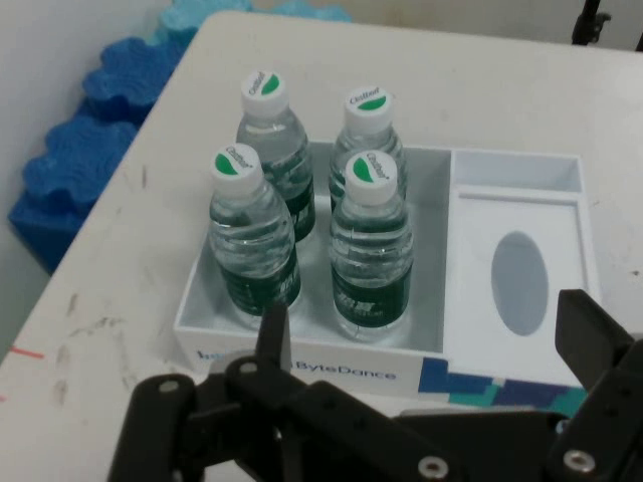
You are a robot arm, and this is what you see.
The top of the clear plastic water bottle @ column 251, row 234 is 19.0 centimeters above the work surface.
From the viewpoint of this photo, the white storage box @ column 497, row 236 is 46.8 centimeters away.
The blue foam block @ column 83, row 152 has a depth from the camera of 69.3 centimeters.
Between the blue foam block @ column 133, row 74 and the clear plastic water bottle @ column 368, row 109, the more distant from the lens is the blue foam block.
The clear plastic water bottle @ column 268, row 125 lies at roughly 42.3 centimeters from the camera.
